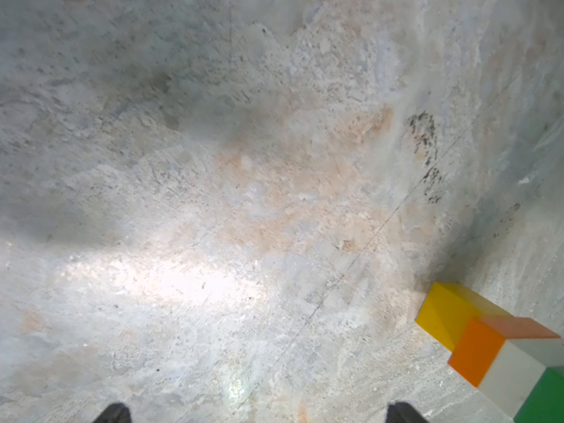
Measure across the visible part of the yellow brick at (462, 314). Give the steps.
Real size ≈ 3.9 cm
Edges: (444, 345), (475, 293)
Apparent size = √((475 − 444)² + (345 − 293)²) = 61 px
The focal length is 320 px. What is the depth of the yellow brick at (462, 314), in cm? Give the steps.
Distance = focal length × real size ÷ apparent size = 320 × 3.9 ÷ 61 = 20.5 cm
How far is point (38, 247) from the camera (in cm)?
12.3
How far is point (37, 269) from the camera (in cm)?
12.6
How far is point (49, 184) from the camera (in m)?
0.117
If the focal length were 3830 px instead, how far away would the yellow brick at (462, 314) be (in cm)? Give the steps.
Distance = focal length × real size ÷ apparent size = 3830 × 3.9 ÷ 61 = 244.9 cm
